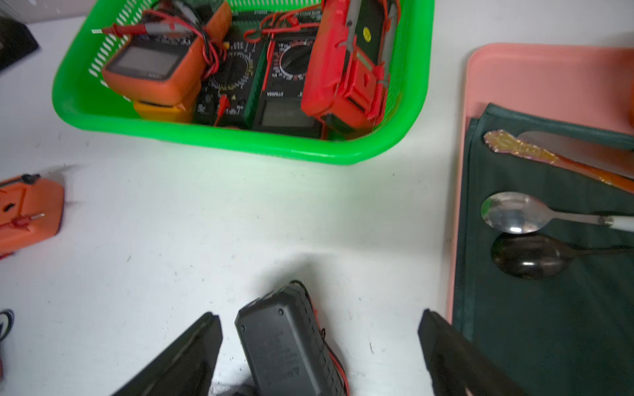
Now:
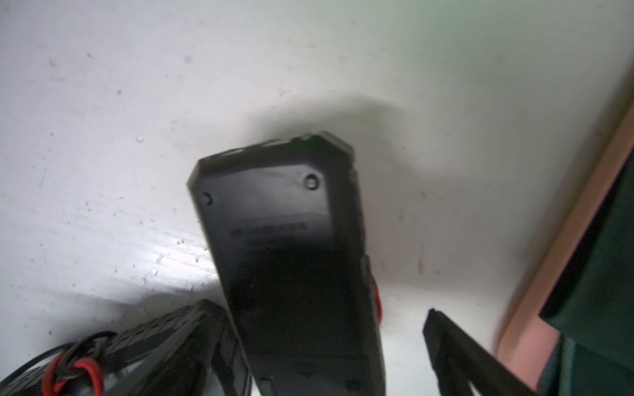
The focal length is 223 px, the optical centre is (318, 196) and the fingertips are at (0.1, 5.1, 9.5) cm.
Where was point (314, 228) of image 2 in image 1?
[286, 333]
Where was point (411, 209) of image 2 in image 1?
[355, 310]
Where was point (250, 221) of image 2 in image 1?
[261, 335]
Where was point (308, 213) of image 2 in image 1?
[282, 326]
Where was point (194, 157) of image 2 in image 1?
[237, 305]
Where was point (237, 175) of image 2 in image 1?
[253, 314]
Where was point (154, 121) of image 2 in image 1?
[218, 290]
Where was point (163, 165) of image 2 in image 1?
[223, 312]
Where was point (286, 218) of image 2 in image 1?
[274, 330]
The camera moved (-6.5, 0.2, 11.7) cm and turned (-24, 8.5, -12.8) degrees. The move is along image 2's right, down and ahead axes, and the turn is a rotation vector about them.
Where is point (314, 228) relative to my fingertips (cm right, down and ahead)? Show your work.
In image 1: (286, 333)
Lens distortion: small
Corrected for the turn = (286, 333) rotated by (24, -8.5, 12.8) degrees = (241, 216)
Parallax in x = 241 - 314 = -73 px
Pixels from centre = 241 - 318 = -77 px
Depth = (focal length * move right - pixels from centre * move ahead) / parallax = (223 * (-6.5) - (-77) * 11.7) / (-73) = (-1449.5 - (-900.9)) / (-73) = -548.6 / (-73) = 7.5 cm
Right of the camera = (x - centre x) * depth / focal length = (314 - 318) * 7.5 / 223 = -0.1 cm
Down from the camera = (y - centre y) * depth / focal length = (228 - 196) * 7.5 / 223 = 1.1 cm
Offset = (right, down, depth) - fingertips = (-0.1, 1.1, 7.5) - (0.1, 5.1, 9.5) = (-0.2, -4.0, -2.0) cm
If I closed now, would that point be between the fingertips? no
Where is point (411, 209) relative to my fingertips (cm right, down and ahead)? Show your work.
In image 1: (355, 310)
Lens distortion: small
Corrected for the turn = (355, 310) rotated by (24, -8.5, 12.8) degrees = (306, 209)
Parallax in x = 306 - 411 = -105 px
Pixels from centre = 306 - 318 = -12 px
Depth = (focal length * move right - pixels from centre * move ahead) / parallax = (223 * (-6.5) - (-12) * 11.7) / (-105) = (-1449.5 - (-140.4)) / (-105) = -1309.1 / (-105) = 12.5 cm
Right of the camera = (x - centre x) * depth / focal length = (411 - 318) * 12.5 / 223 = 5.2 cm
Down from the camera = (y - centre y) * depth / focal length = (209 - 196) * 12.5 / 223 = 0.7 cm
Offset = (right, down, depth) - fingertips = (5.2, 0.7, 12.5) - (0.1, 5.1, 9.5) = (5.1, -4.4, 3.0) cm
If I closed now, would that point be between the fingertips? no
